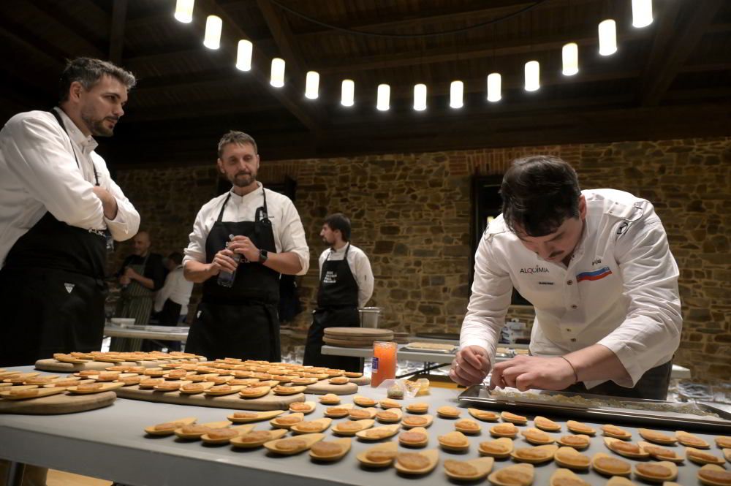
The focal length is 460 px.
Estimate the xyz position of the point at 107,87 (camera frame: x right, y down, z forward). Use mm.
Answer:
(-1042, -630, 1844)

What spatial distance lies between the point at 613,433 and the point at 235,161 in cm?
192

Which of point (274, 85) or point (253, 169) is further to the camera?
point (274, 85)

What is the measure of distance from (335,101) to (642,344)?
5720 millimetres

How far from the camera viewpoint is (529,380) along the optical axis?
3.34 ft

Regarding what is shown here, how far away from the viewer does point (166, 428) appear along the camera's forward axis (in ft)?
2.25

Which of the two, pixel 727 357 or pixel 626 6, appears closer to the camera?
pixel 626 6

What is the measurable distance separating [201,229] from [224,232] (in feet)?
0.58

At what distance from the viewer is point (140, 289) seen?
5.13 m

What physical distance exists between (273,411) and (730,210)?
6285mm

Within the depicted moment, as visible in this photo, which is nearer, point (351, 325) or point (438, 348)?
point (438, 348)

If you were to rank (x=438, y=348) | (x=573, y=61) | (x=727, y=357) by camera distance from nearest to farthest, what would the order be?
(x=438, y=348) < (x=573, y=61) < (x=727, y=357)

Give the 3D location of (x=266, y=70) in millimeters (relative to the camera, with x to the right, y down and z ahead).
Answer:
(-1154, -2009, 5309)

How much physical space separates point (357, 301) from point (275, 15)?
302 centimetres

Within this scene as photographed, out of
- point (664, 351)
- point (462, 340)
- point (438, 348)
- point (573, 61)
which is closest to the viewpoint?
point (664, 351)

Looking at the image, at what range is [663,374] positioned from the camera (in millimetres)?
1376

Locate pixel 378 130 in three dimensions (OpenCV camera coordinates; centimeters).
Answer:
(18, -160, 646)

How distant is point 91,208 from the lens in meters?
1.52

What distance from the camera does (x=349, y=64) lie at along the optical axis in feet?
17.4

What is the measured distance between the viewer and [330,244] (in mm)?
4473

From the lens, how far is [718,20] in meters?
4.26

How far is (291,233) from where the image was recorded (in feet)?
7.41

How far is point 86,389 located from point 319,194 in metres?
5.96
